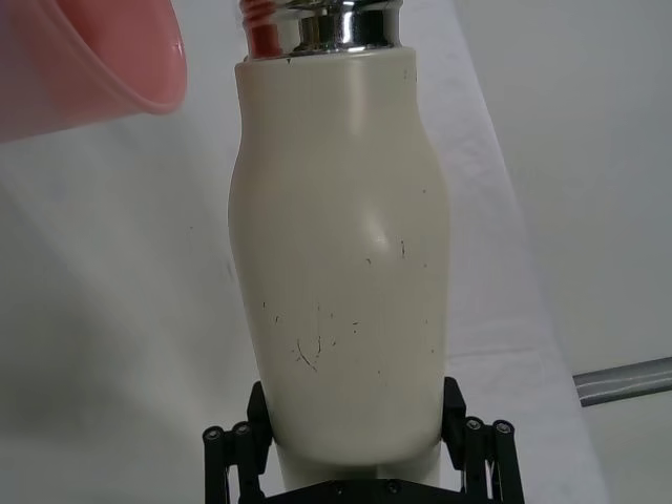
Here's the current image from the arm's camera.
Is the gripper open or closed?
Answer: Open, with its jaws spread apart.
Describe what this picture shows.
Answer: A scuffed cream-colored bottle with a shiny neck lies between the black jaws of a gripper, with a pink cup-like object at the upper left and a white surface behind them.
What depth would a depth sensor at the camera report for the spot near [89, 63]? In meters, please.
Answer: Roughly 0.083m
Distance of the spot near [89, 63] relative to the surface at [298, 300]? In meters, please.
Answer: Roughly 0.072m
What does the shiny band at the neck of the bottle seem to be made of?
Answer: It seems to be made of polished metal.
